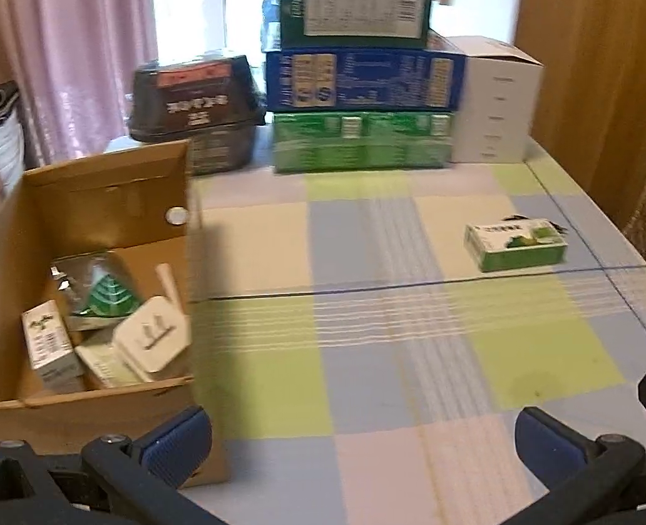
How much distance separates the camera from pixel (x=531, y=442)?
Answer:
About 0.107 meters from the camera.
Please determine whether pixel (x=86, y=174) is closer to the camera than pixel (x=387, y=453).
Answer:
No.
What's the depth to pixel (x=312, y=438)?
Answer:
Close to 0.354 meters.
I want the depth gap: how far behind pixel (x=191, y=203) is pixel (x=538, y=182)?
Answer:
Roughly 0.280 meters.
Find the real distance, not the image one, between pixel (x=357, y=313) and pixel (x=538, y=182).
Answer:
Approximately 0.418 meters.
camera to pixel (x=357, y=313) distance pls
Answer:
Close to 0.466 meters.
